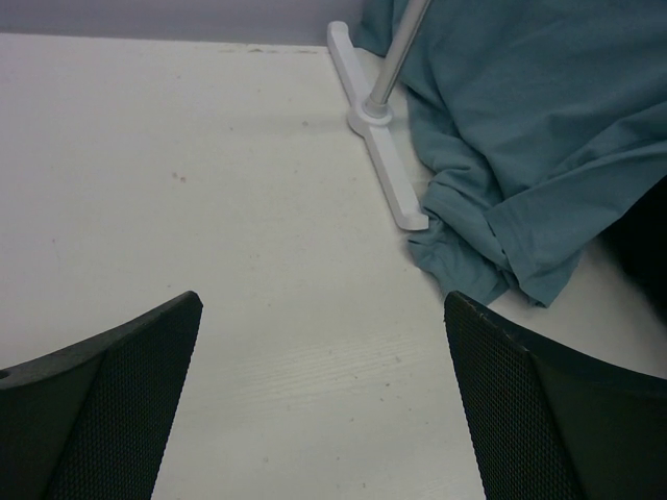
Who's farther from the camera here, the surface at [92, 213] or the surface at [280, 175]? surface at [280, 175]
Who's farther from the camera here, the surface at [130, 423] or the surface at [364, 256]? surface at [364, 256]
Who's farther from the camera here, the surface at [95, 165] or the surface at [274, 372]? surface at [95, 165]
